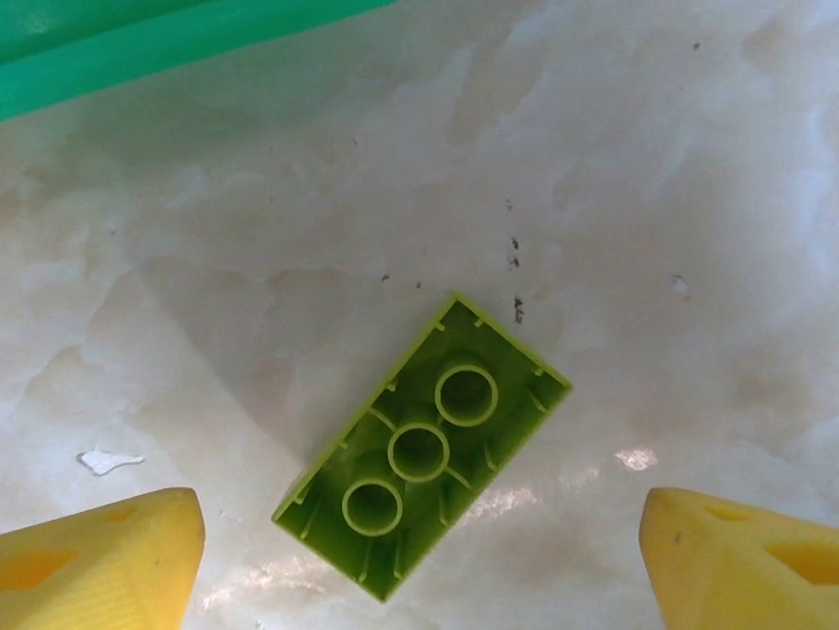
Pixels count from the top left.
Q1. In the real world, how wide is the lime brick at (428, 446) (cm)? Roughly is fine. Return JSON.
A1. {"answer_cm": 3}

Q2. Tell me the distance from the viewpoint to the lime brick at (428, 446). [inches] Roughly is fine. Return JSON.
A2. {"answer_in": 4}

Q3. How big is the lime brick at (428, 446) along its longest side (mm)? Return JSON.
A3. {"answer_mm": 63}

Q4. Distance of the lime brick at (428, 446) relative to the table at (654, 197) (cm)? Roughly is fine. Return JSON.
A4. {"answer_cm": 8}

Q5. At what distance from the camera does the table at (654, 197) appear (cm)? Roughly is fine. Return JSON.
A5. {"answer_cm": 12}

